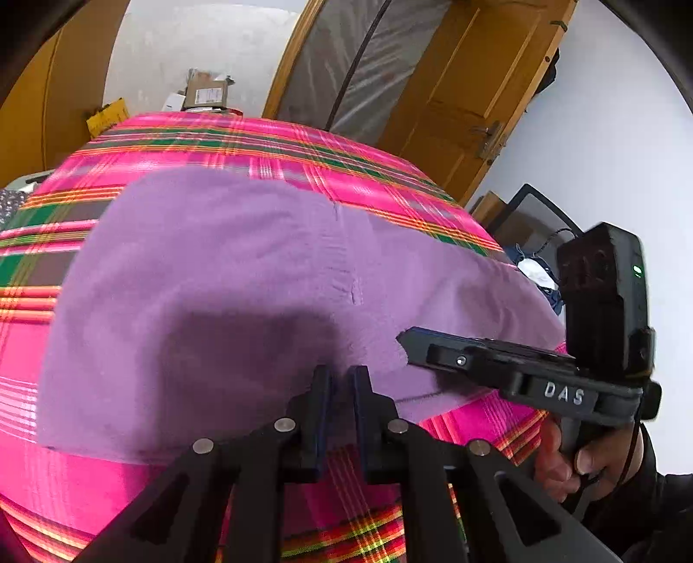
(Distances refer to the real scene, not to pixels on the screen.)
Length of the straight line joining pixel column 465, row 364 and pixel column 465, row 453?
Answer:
6.6 cm
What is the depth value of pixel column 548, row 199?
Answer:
72.1 cm
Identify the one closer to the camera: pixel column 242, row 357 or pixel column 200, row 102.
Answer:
Pixel column 242, row 357
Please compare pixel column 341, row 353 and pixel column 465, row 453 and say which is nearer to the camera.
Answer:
Pixel column 465, row 453
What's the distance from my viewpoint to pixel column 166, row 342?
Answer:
9.9 cm
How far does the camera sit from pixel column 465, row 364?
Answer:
12.4 cm
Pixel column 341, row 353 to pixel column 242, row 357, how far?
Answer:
4.8 cm
